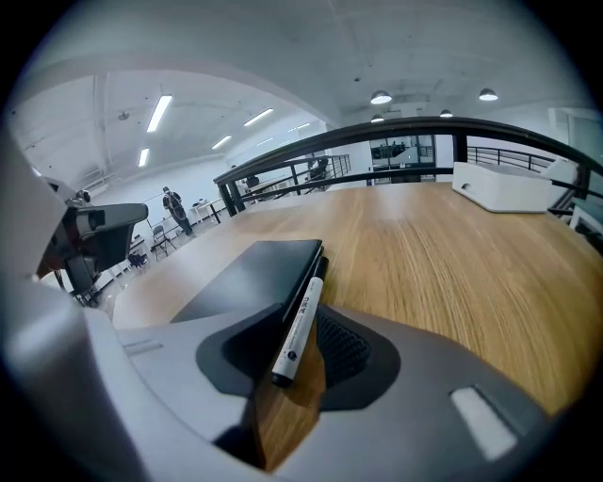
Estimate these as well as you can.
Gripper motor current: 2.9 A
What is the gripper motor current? The gripper motor current is 2.9 A.
quick q: point 187,176 farther from cam than the black notebook located at 250,278? Format: JSON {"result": true}
Next, the distance between point 366,274 and the black notebook located at 250,278. Measure in centimetres. Format: JSON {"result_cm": 15.3}
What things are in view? A marker pen, a black notebook, a wooden table, a white box, a black metal railing, ceiling lights, a person and the gripper
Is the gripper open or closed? The gripper is partly open, with a gap between its two fingers.
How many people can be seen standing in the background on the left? One person
